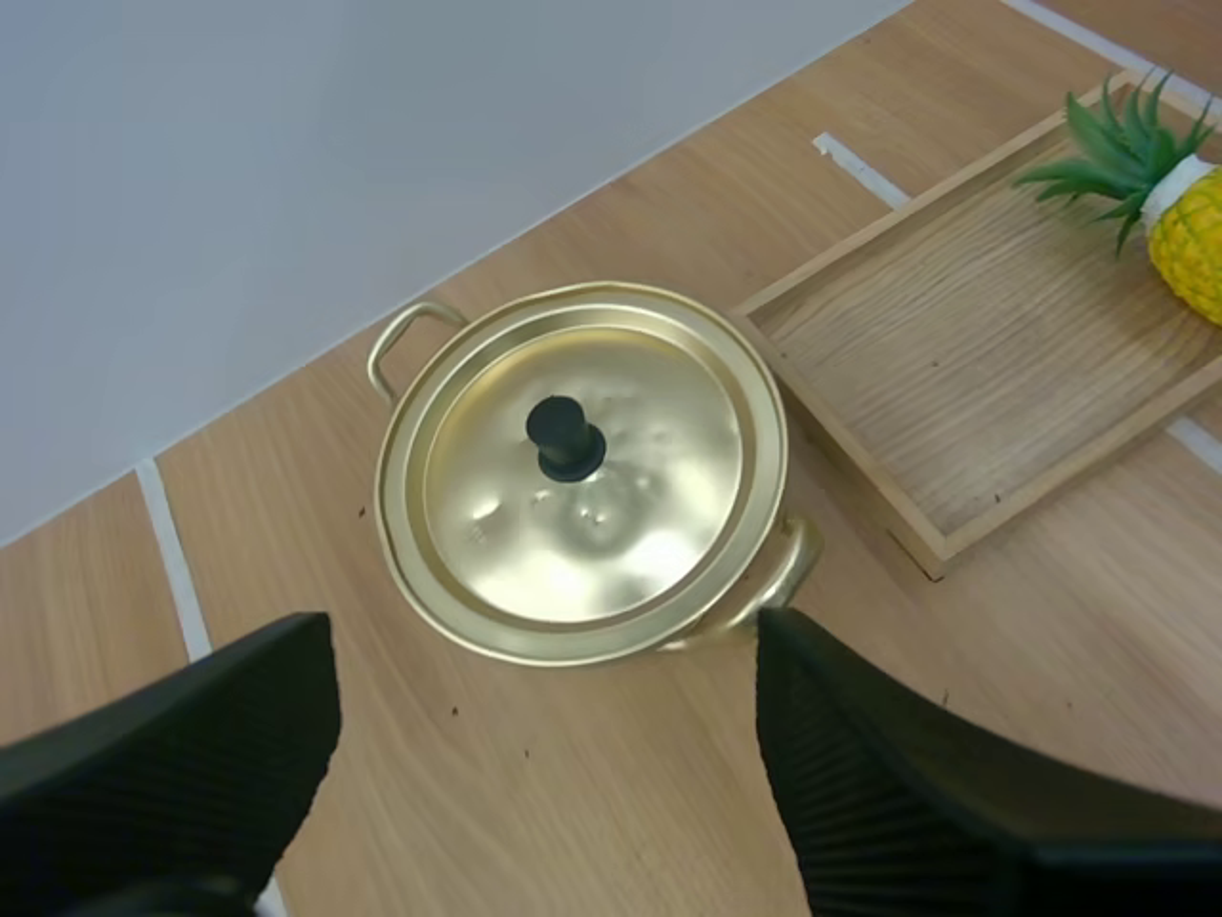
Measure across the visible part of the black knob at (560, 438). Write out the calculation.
Physical size ~ 3.4 cm
Edges: (535, 405), (589, 474)
Size in the image = sqrt((589 - 535)**2 + (474 - 405)**2) = 88 px
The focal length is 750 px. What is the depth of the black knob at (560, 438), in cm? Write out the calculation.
Depth = focal length * physical size / size in the image = 750 * 3.4 / 88 = 29.0 cm
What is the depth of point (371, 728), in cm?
34.2
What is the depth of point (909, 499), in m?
0.313
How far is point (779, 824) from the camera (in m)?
0.290
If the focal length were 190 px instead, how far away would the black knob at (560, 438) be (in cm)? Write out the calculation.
Depth = focal length * physical size / size in the image = 190 * 3.4 / 88 = 7.3 cm
